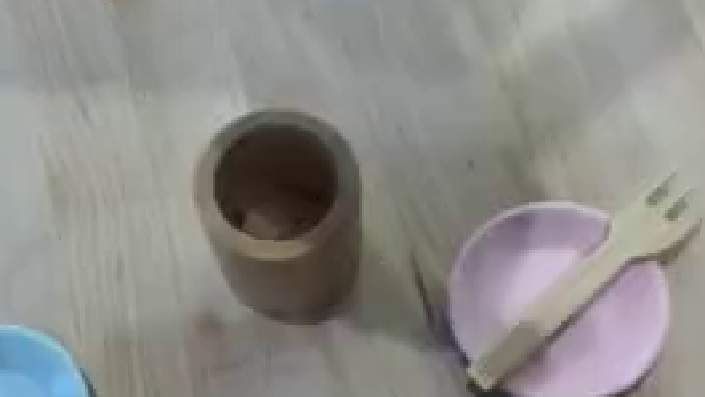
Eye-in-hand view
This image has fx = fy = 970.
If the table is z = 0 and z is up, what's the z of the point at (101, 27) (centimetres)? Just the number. 0.0
